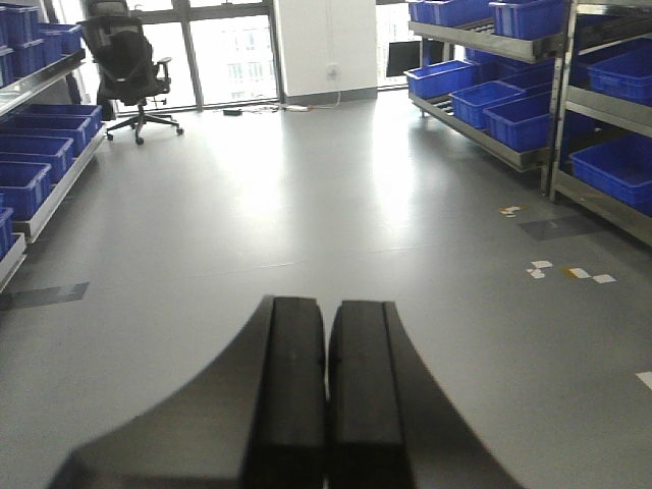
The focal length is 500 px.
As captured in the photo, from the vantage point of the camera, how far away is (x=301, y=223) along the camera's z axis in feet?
8.175

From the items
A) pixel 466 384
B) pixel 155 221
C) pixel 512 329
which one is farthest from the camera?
pixel 155 221

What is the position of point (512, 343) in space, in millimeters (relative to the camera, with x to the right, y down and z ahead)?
(619, 376, 1559)

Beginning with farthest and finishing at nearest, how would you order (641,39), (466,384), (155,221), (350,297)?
(155,221), (641,39), (350,297), (466,384)

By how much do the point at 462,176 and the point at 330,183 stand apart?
2.473 ft

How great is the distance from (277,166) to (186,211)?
2.610 feet

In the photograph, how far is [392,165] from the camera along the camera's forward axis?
3.167 m

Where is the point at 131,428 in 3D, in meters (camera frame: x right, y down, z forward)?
(-0.025, 0.029, 0.072)

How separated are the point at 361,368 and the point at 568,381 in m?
1.545

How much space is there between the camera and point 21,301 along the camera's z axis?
6.689 ft

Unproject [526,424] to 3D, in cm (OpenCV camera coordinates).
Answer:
(54.2, 51.2, 128.2)

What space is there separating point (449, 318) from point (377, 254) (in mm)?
522

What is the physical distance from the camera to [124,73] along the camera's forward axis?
160.24 inches

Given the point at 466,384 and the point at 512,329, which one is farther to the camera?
the point at 512,329

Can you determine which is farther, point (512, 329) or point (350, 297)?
point (350, 297)

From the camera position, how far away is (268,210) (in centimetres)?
267.5

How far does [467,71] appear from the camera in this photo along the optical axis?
388.6 cm

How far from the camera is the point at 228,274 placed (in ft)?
6.873

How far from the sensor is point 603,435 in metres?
1.233

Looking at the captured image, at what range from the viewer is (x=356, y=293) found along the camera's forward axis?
1.872 m

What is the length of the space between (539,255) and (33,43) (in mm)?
2557

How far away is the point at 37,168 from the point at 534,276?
2.287 meters

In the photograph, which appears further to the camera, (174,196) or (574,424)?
(174,196)
